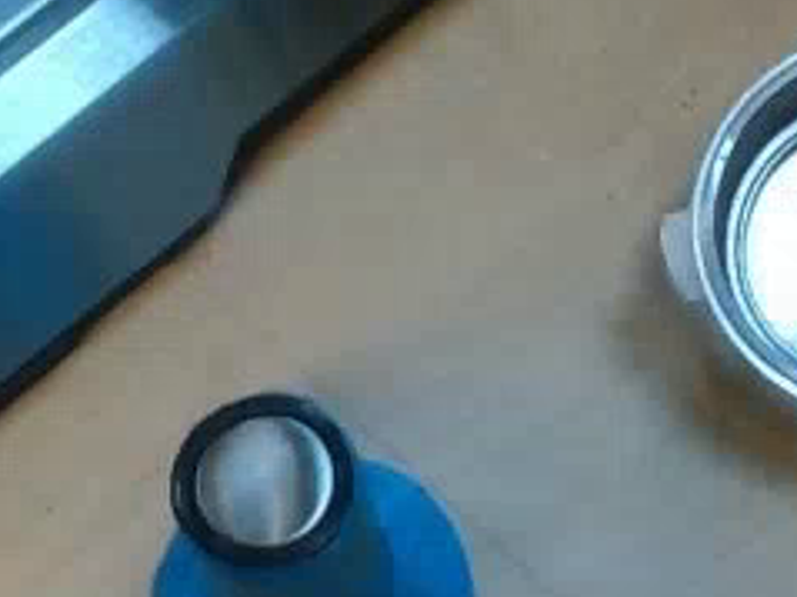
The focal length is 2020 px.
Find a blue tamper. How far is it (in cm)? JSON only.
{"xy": [315, 585], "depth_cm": 26.4}
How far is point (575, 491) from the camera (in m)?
0.329
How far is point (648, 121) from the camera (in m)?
0.351
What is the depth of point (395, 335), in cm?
34.0
